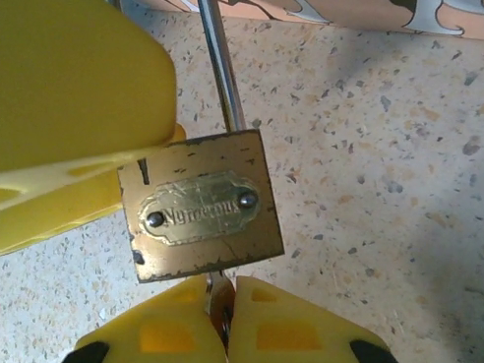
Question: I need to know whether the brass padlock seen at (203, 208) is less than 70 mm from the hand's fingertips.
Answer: yes

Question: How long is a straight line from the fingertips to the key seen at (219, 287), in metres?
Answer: Something like 0.011 m.

